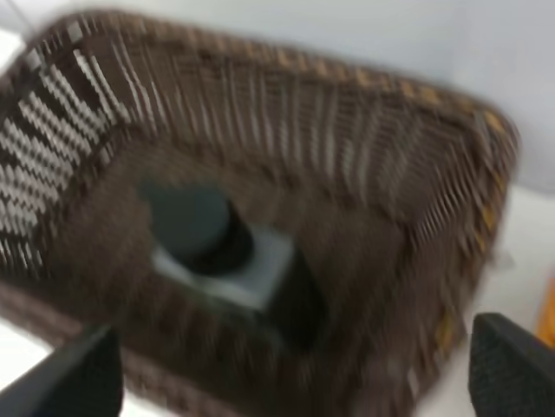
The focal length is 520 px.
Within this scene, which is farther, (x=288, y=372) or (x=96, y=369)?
(x=288, y=372)

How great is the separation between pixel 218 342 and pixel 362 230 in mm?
144

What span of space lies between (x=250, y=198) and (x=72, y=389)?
1.166 ft

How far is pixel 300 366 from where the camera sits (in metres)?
0.385

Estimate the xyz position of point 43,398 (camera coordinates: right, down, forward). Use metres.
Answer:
(-0.039, 0.031, 0.089)

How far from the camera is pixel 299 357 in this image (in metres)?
0.387

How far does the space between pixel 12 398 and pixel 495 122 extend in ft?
0.964

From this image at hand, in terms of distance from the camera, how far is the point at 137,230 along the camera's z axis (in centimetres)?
45.6

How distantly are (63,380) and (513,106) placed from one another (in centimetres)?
34.3

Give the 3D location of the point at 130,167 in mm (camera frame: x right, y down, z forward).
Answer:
(-134, -42, 484)

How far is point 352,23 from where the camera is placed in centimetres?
36.7

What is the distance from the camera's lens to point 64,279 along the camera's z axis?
0.446 metres

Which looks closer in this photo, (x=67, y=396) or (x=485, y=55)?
(x=67, y=396)

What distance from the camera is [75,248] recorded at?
1.500 feet

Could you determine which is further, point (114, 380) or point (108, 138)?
point (108, 138)

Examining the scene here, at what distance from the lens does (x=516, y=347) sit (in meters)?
0.101

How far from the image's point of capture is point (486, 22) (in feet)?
1.038
